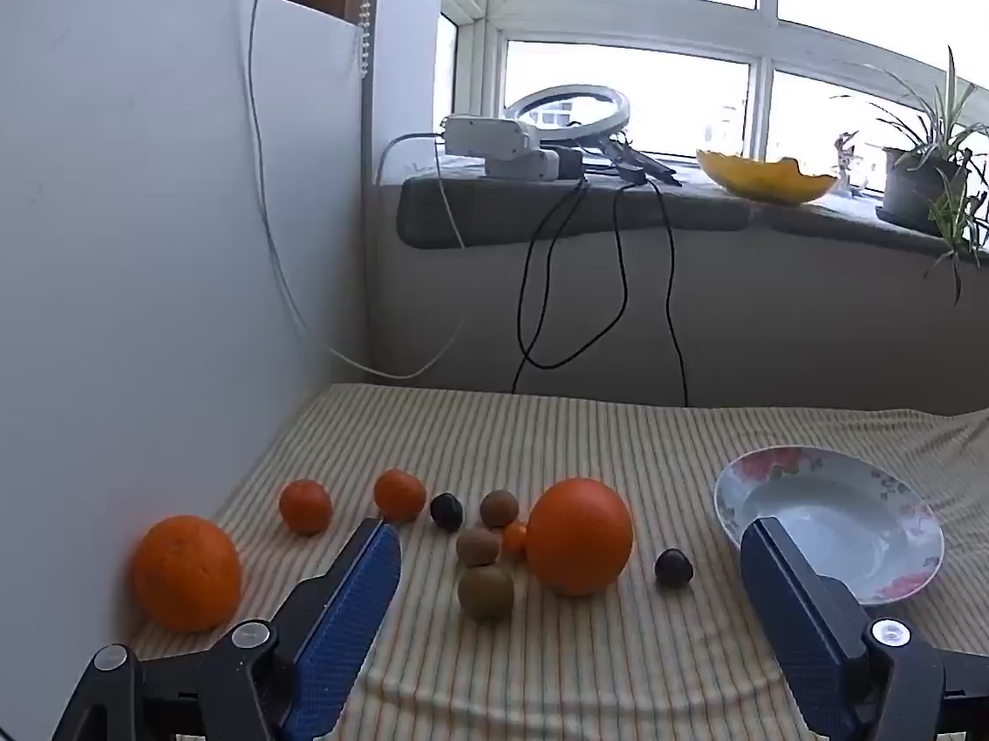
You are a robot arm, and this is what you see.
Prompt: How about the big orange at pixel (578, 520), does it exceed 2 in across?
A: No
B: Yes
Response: B

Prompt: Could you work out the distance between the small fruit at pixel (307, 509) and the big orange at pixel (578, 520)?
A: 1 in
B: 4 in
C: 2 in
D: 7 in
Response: D

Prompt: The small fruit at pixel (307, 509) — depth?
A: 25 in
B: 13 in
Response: B

